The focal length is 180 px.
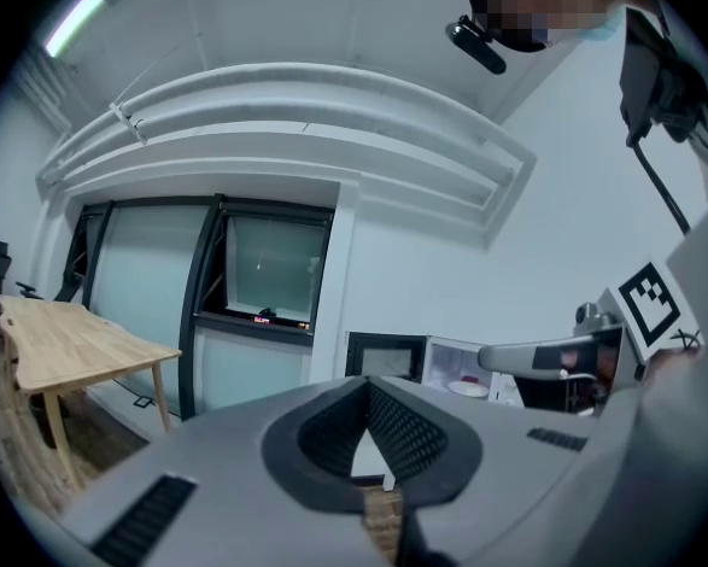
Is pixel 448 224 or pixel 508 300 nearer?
pixel 508 300

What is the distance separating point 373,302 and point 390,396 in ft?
2.682

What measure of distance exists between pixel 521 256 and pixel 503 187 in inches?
20.76

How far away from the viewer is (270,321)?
3.981ft

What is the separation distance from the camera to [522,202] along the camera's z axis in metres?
0.785

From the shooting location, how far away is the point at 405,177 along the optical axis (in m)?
1.047

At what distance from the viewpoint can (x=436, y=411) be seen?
6.2 centimetres

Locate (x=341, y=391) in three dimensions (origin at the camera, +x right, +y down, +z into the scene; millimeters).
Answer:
(-7, 56, 87)

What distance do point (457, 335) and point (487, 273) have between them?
0.479 metres

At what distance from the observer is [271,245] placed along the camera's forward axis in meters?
1.240

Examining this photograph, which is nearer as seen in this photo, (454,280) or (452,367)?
(452,367)

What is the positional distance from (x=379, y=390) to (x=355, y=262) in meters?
0.836

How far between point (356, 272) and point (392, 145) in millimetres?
775

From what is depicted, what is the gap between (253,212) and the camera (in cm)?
110.5

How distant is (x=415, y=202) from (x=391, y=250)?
385 mm

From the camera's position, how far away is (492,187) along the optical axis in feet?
3.351

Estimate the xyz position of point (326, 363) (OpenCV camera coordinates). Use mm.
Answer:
(-125, 354, 763)

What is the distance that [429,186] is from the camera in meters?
1.080

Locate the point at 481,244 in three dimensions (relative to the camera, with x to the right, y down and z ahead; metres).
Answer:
(0.890, -0.282, 1.099)

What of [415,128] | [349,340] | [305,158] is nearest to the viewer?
[349,340]

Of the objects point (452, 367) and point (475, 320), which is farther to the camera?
point (475, 320)

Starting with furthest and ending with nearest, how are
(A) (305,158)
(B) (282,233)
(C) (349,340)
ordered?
(B) (282,233) → (A) (305,158) → (C) (349,340)

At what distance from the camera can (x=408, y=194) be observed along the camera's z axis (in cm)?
104.8
